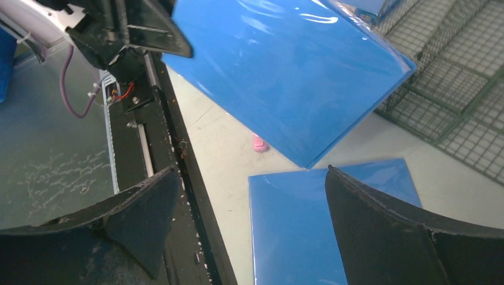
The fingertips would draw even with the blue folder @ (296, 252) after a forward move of 1.8 cm.
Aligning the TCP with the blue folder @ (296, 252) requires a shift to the right.
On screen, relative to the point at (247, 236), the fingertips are higher.
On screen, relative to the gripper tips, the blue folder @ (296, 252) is lower.
